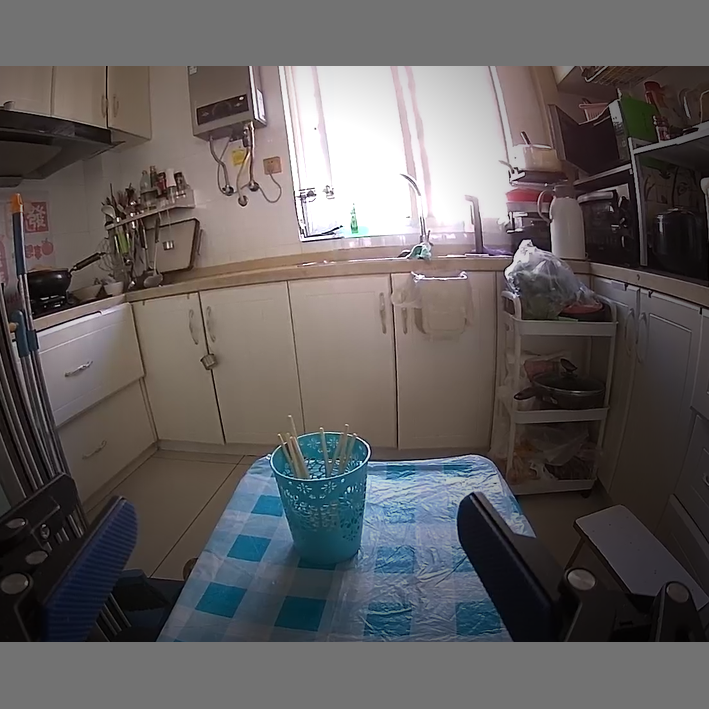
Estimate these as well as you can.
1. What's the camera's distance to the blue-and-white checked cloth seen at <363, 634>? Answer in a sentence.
The estimated depth of the blue-and-white checked cloth seen at <363, 634> from the camera is 38 cm.
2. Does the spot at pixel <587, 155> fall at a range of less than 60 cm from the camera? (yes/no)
No.
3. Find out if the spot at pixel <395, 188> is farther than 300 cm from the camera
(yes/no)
No.
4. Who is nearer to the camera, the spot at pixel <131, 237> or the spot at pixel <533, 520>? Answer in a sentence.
Depth-wise, of the spot at pixel <131, 237> and the spot at pixel <533, 520>, the nearer is the spot at pixel <533, 520>.
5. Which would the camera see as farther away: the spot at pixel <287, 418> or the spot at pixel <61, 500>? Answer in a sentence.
Seen from the camera, of the spot at pixel <287, 418> and the spot at pixel <61, 500> the further one is the spot at pixel <287, 418>.
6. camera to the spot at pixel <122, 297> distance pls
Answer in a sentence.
Judging by eye, the spot at pixel <122, 297> is 144 cm from the camera.
